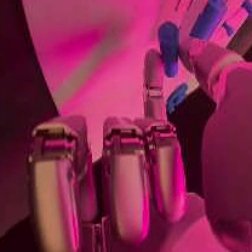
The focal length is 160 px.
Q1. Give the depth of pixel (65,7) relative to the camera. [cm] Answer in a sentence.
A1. The camera is separated from pixel (65,7) by 8.8 cm.

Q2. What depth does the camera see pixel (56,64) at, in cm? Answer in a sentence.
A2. Pixel (56,64) has a depth from the camera of 11.7 cm.

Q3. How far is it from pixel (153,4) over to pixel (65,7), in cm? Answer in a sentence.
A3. The 3D distance between pixel (153,4) and pixel (65,7) comes to 7.0 cm.

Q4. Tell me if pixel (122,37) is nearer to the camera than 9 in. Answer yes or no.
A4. yes

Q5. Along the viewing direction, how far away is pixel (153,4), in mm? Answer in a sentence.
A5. Pixel (153,4) has a depth from the camera of 118 mm.

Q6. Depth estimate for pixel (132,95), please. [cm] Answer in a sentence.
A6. Pixel (132,95) is at a depth of 22.8 cm.

